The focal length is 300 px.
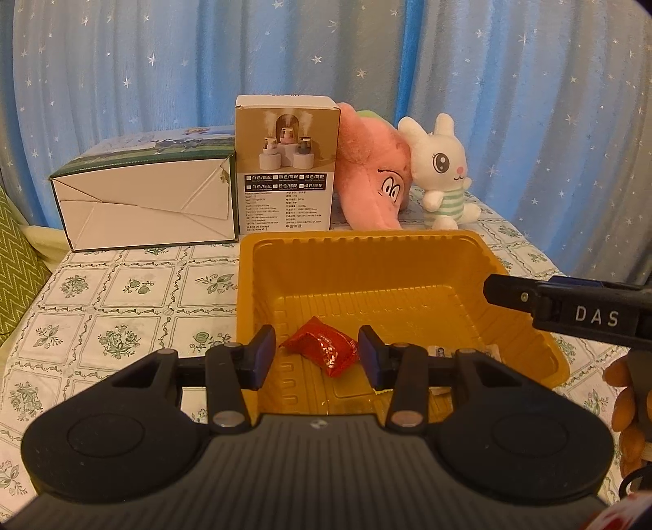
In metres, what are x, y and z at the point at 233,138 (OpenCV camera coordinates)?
(-0.122, -0.171, 0.401)

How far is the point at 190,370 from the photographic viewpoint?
0.088 metres

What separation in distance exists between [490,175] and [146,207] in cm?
77.3

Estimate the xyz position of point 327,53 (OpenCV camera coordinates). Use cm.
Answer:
(2.0, -42.8, 53.4)

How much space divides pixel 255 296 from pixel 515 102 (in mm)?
750

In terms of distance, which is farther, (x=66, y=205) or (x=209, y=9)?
(x=209, y=9)

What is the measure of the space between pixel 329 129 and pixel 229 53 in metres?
0.416

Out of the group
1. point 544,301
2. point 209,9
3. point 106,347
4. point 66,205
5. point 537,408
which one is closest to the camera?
point 537,408

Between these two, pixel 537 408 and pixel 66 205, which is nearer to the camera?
pixel 537 408

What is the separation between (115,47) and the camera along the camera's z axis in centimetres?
48.6

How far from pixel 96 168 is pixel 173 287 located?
0.193 metres

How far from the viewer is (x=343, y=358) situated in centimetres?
23.8

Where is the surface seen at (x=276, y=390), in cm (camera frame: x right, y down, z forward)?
(-3.4, 10.5, 22.5)

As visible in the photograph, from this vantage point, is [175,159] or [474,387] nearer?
[474,387]

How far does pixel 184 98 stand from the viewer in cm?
59.6

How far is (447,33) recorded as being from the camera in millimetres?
447

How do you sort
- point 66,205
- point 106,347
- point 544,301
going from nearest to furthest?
point 544,301
point 106,347
point 66,205

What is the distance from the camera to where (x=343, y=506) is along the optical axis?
0.123 ft

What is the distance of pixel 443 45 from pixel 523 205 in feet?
1.654

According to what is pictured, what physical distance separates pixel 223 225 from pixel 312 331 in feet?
0.687

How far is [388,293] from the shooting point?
339 mm

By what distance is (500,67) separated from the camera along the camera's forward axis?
52.4cm

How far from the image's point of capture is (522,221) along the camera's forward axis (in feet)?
2.442
